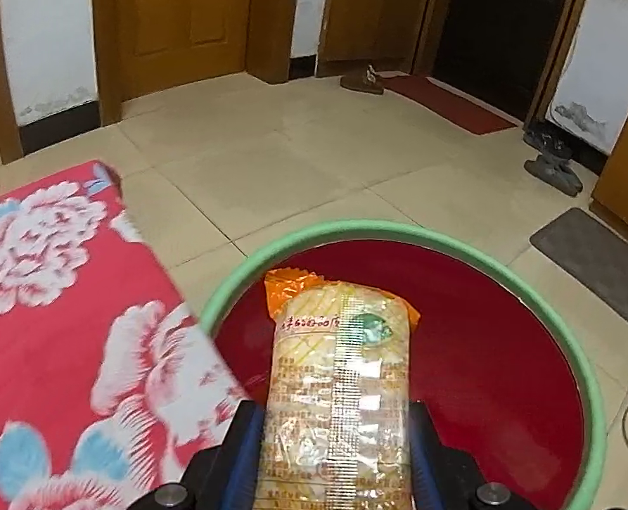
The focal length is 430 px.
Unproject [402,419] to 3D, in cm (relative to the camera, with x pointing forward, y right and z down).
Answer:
(10.6, 2.3, 4.3)

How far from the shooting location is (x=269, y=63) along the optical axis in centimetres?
208.2

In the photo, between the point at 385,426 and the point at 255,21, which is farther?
the point at 255,21

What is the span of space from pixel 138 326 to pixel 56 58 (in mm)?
1622

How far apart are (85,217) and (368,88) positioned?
6.791 feet

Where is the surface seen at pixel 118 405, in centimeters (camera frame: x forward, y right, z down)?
(17.4, -9.0, 6.6)

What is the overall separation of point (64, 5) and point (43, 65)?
24.1 centimetres

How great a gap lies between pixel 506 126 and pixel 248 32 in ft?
4.782

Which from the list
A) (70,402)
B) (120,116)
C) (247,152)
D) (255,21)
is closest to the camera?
(70,402)

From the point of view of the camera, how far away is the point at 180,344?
20.4 cm

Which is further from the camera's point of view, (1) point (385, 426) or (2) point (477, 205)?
(2) point (477, 205)

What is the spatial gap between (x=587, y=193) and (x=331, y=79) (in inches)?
56.49

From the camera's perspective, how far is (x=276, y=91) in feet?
6.570

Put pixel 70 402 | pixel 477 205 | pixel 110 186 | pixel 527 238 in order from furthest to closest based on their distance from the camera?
pixel 477 205 > pixel 527 238 > pixel 110 186 > pixel 70 402

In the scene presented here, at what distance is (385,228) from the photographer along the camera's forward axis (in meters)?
0.298

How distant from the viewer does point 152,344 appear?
20.2cm

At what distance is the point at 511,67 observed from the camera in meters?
2.148

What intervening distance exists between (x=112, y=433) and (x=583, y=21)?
237.8 centimetres

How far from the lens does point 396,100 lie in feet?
6.913

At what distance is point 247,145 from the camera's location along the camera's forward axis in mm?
1549

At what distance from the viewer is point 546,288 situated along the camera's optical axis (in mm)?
1110

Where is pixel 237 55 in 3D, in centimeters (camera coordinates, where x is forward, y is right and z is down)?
(213.2, -41.8, -107.9)

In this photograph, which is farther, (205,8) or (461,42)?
(461,42)
